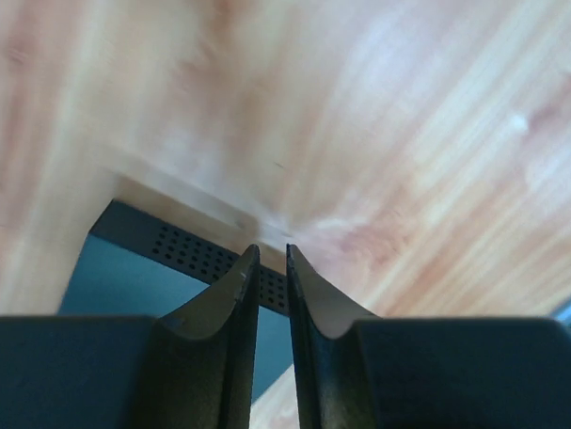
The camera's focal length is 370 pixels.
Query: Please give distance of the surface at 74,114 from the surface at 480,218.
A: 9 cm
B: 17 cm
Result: B
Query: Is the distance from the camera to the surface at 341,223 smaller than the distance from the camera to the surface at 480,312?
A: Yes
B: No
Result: A
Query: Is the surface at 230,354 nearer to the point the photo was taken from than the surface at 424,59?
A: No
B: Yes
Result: B
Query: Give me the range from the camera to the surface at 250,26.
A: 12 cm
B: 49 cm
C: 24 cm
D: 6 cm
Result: A
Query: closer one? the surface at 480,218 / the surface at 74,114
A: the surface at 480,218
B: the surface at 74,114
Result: B
